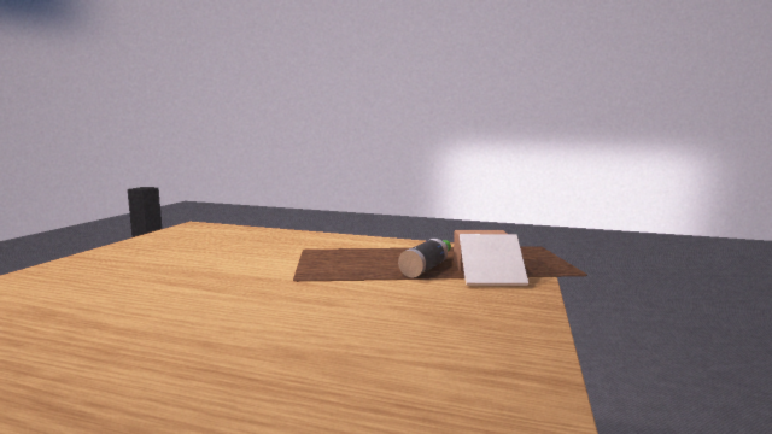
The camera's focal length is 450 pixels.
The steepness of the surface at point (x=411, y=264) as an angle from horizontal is 90 degrees.
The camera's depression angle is 11 degrees.
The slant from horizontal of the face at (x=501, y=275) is 39 degrees.
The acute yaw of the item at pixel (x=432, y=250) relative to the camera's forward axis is 32 degrees.
